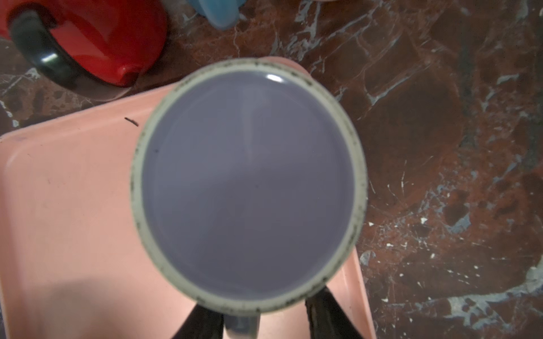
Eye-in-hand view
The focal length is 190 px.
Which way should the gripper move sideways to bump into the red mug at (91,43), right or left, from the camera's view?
left
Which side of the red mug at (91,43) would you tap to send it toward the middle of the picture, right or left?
left
